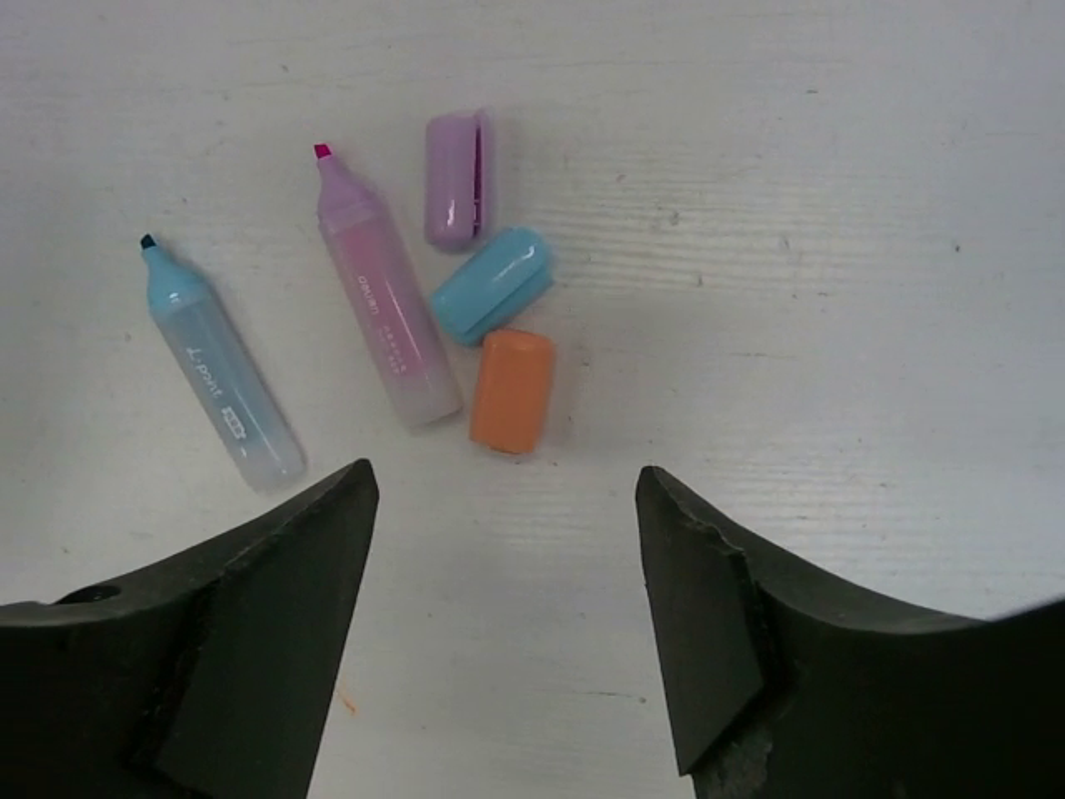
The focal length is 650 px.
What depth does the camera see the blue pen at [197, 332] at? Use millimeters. 235
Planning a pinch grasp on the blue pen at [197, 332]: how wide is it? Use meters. 0.023
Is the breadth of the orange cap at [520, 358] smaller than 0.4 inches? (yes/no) no
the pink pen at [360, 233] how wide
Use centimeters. 2.4
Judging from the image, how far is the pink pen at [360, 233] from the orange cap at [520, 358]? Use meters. 0.069
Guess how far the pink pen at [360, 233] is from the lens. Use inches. 8.7
